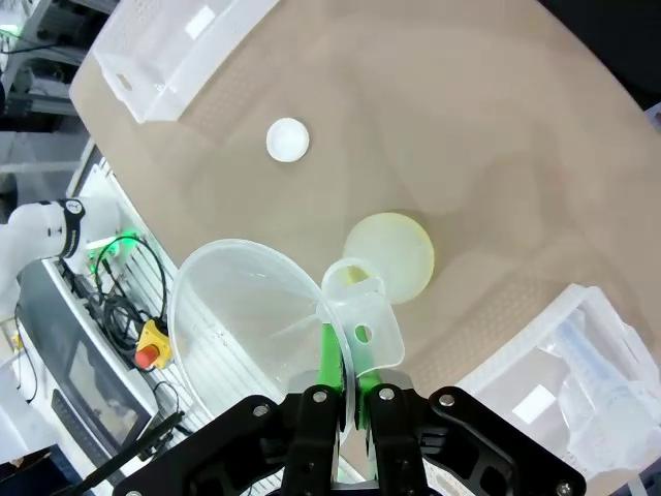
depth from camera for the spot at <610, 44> 30.4 cm
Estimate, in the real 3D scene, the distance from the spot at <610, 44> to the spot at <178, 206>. 62.1 cm
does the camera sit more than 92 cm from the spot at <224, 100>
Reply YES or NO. NO
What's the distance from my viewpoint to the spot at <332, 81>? 41.9 cm
